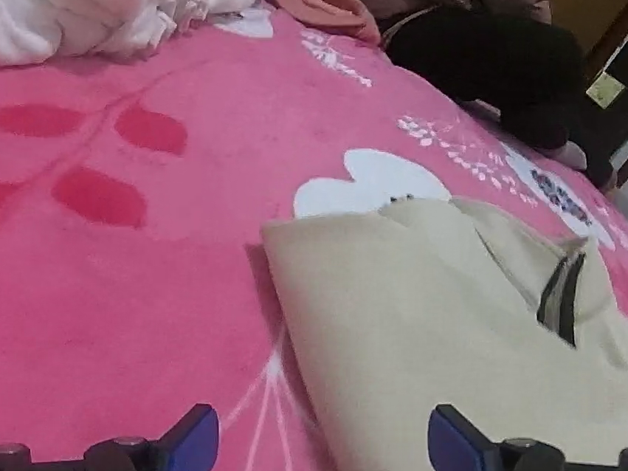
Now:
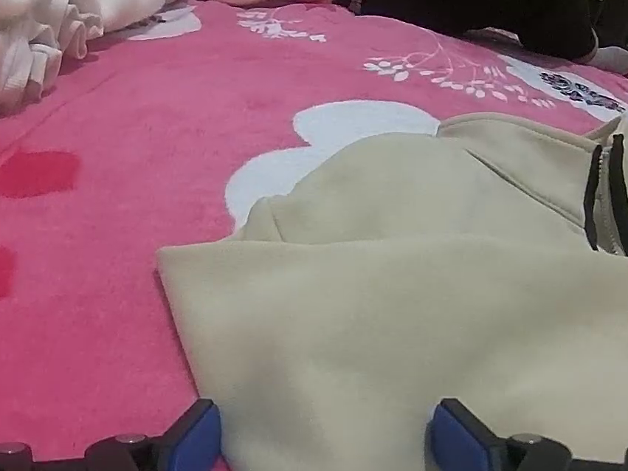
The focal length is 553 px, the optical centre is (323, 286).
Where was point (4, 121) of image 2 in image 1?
[116, 67]
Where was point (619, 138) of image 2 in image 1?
[583, 256]
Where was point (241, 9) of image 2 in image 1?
[303, 27]
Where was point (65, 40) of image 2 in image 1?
[179, 14]
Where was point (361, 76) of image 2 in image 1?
[395, 131]
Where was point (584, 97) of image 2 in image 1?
[561, 203]
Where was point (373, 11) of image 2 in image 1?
[404, 62]
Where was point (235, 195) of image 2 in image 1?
[301, 206]
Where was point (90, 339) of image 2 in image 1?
[209, 281]
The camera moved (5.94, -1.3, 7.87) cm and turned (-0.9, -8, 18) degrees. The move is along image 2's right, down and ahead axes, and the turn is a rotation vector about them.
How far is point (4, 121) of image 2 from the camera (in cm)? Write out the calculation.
Match in image 1: (116, 67)
Lens distortion: too large to triangulate
Depth by eye ~ 28.6 cm
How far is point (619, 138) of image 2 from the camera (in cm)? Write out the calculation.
Match in image 1: (583, 256)
Lens distortion: too large to triangulate
Depth by eye ~ 26.8 cm
